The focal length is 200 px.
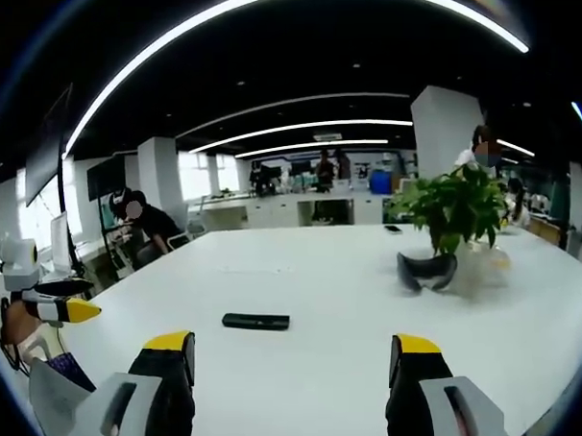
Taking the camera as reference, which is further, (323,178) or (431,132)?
(323,178)

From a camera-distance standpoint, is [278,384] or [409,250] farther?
[409,250]

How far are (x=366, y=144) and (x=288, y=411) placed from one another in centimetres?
506.8

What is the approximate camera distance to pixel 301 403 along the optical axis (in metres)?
0.192

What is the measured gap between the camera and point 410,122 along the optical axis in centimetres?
321.0

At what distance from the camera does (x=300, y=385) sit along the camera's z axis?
8.90 inches

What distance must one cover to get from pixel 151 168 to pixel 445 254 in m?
3.919

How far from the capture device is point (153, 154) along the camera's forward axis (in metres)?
2.847

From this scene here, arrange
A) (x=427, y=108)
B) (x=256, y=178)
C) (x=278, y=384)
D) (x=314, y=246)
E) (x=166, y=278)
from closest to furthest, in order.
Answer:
1. (x=278, y=384)
2. (x=166, y=278)
3. (x=314, y=246)
4. (x=427, y=108)
5. (x=256, y=178)

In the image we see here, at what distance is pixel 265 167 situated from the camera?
11.444ft

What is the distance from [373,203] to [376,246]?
1.797 meters

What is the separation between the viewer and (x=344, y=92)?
2587 mm

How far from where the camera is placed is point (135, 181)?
11.207 ft

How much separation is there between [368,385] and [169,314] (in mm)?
487

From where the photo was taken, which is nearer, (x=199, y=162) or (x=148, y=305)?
(x=148, y=305)

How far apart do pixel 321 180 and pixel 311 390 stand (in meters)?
3.664

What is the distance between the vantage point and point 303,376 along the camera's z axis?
0.243m

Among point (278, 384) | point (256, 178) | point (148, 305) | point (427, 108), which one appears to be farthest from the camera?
point (256, 178)

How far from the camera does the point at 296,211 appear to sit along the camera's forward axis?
2649 millimetres

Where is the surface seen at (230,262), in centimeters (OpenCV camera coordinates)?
(-23.4, 17.1, 75.3)

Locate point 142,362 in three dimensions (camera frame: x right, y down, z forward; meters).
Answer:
(-0.071, 0.066, 0.058)

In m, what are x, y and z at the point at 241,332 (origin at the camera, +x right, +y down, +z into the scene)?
(-0.103, 0.233, 0.360)

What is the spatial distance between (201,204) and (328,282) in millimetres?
3028
